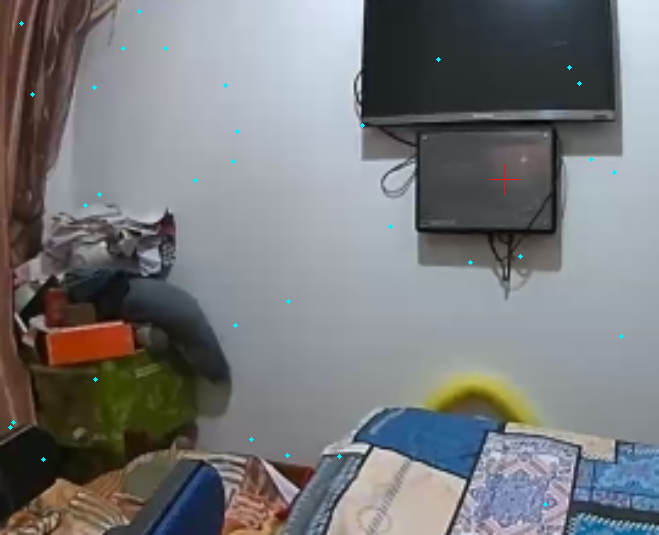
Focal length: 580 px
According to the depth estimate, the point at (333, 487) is 0.85 meters from the camera.
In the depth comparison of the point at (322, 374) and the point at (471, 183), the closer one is the point at (471, 183).
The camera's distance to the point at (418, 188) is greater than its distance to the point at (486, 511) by 0.81 meters.
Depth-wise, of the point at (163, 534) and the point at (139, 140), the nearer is the point at (163, 534).
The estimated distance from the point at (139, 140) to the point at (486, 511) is 1.87 meters.
